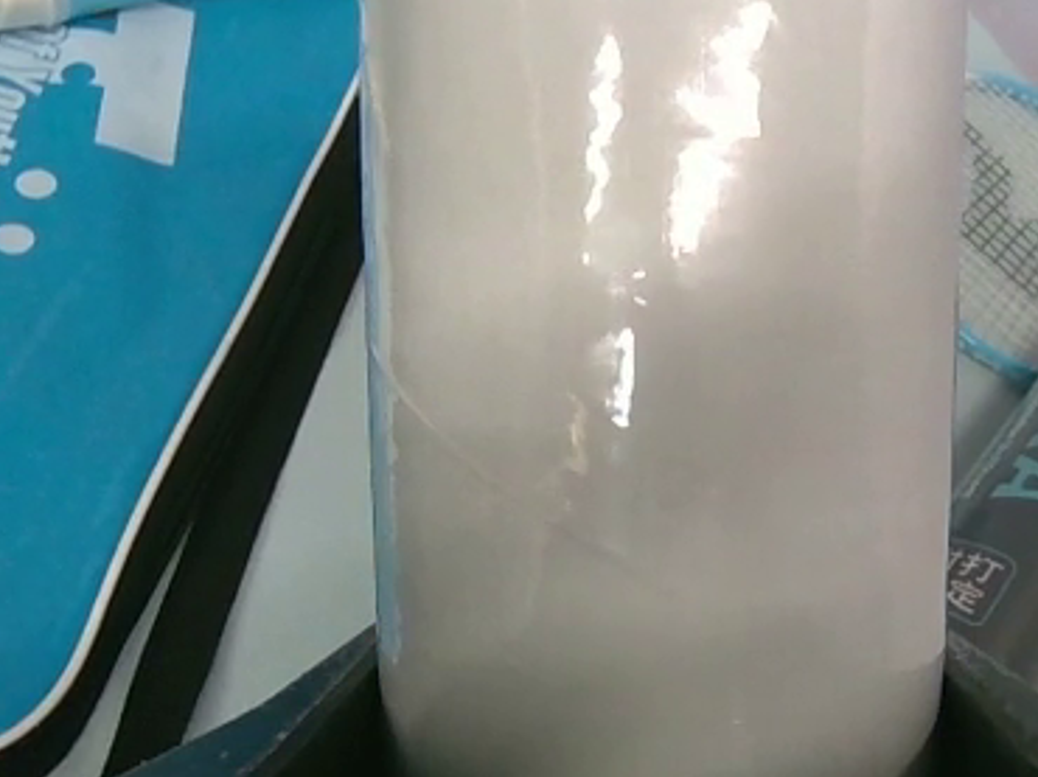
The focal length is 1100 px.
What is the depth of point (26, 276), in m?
0.333
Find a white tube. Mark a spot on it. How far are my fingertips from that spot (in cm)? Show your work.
Where the fingertips would meet: pixel (659, 644), depth ~ 14.9 cm
White tube: pixel (666, 63), depth ~ 8.9 cm
Ahead = object depth - fingertip depth = 8.9 - 14.9 = -6.0 cm
Right of the fingertips ~ 0.1 cm
Down from the fingertips ~ -5.4 cm
Distance = sqrt(ahead**2 + right**2 + down**2) = sqrt((-6.0)**2 + 0.1**2 + (-5.4)**2) = 8.1 cm
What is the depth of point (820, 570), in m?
0.096
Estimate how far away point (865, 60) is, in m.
0.094
